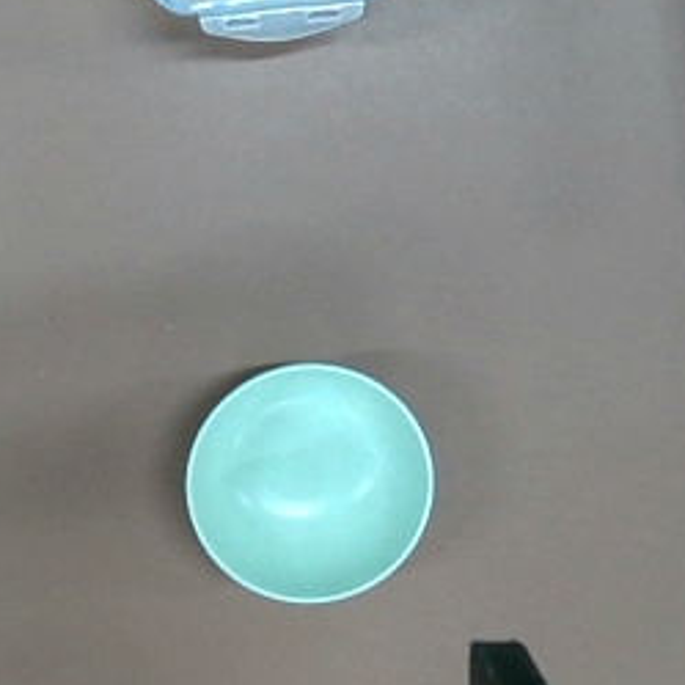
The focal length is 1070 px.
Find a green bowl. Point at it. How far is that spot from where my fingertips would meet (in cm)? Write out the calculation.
Where the fingertips would meet: at (157, 664), depth ≈ 16.4 cm
Green bowl: at (309, 485), depth ≈ 62.4 cm
Ahead = object depth − fingertip depth = 62.4 − 16.4 = 46.0 cm
Right of the fingertips ≈ 5.9 cm
Down from the fingertips ≈ 6.3 cm
Total distance = √(ahead² + right² + down²) = √(46.0² + 5.9² + 6.3²) = 46.8 cm
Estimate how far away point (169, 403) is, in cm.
62.5
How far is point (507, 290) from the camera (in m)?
0.618
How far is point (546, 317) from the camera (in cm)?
62.0
